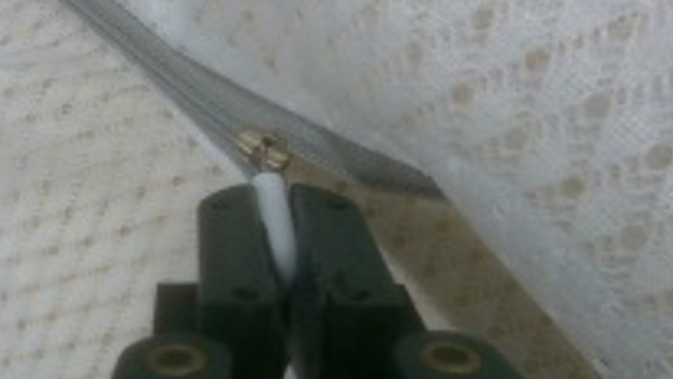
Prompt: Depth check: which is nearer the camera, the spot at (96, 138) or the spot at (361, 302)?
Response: the spot at (361, 302)

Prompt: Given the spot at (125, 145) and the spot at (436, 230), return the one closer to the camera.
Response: the spot at (436, 230)

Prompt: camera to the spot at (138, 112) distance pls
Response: roughly 15.1cm

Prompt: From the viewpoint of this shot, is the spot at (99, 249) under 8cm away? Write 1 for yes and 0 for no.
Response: 0

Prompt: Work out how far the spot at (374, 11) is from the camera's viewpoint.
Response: roughly 10.9cm

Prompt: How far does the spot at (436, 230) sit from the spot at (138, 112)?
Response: roughly 6.9cm

